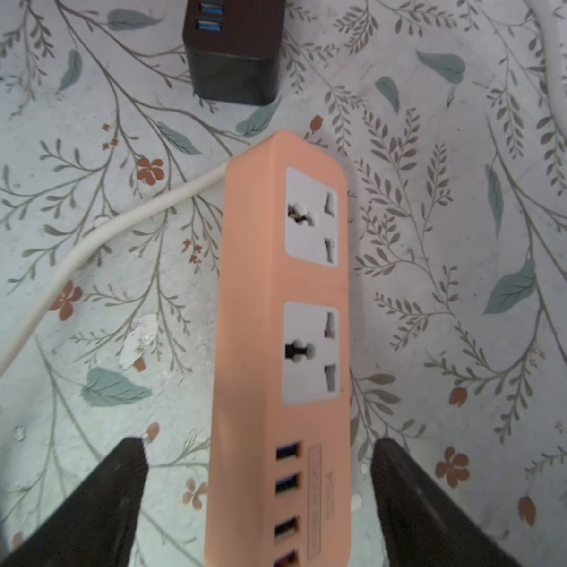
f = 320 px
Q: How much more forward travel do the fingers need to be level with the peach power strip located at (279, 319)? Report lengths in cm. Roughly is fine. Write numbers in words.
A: three centimetres
